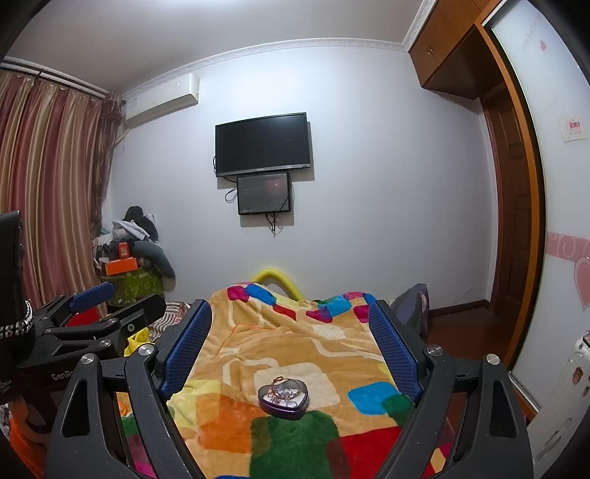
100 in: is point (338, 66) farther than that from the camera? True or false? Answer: False
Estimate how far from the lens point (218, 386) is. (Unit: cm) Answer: 39.3 cm
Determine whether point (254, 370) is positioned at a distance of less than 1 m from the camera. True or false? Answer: True
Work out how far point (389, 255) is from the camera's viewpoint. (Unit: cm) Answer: 163.4 cm
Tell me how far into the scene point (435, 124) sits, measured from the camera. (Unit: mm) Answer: 1426 mm
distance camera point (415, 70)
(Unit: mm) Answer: 1356 mm
